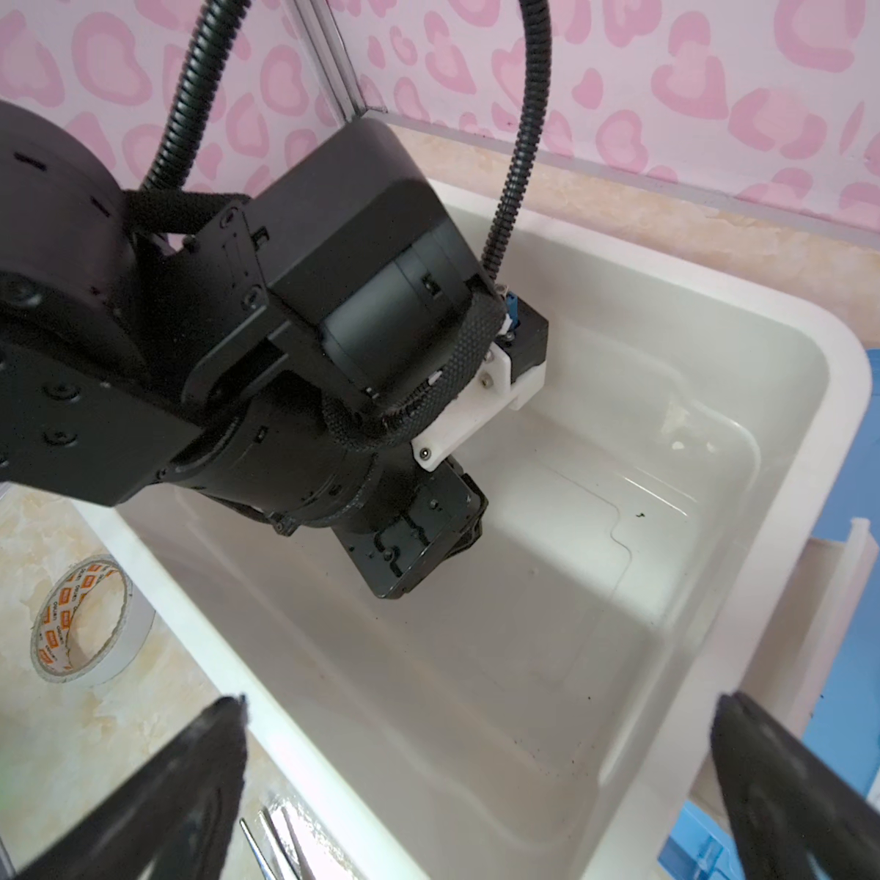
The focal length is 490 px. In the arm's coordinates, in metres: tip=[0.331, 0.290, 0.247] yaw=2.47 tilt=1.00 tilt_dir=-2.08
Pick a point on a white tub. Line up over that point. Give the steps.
White tub: at (483, 722)
Going straight down, the gripper lands at: (566, 732)
Gap right in the image ≈ -0.051 m
Gap up in the image ≈ 0.006 m
Image right, in the arm's axes = (cos(yaw), sin(yaw)) = (cos(2.47), sin(2.47)) = (-0.783, 0.622)
Image up, in the arm's axes = (-sin(yaw), cos(yaw)) = (-0.622, -0.783)
Move = gap right * image right + gap up * image up = -0.051 * (-0.783, 0.622) + 0.006 * (-0.622, -0.783) = (0.036, -0.036) m
Target = tip + move = (0.331, 0.290) + (0.036, -0.036) = (0.367, 0.254) m
Length of the move = sqrt(0.036^2 + (-0.036)^2) = 0.051 m
Lined up before the move (within 0.02 m)? 0.051 >= 0.02, so no
